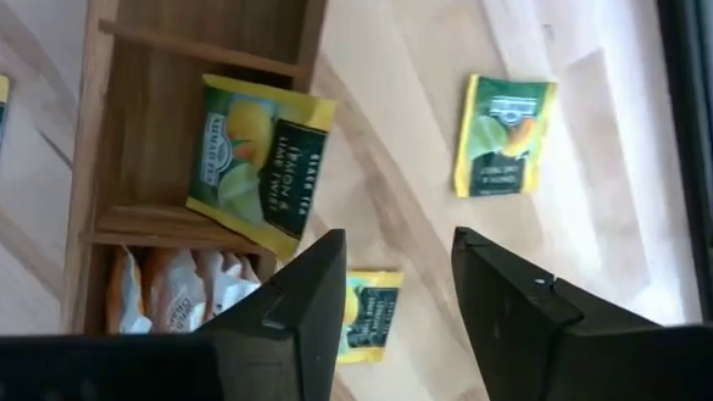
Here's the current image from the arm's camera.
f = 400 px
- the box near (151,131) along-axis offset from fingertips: 8.3 cm.
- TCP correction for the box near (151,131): Left by 11.1 cm / up by 1.4 cm.
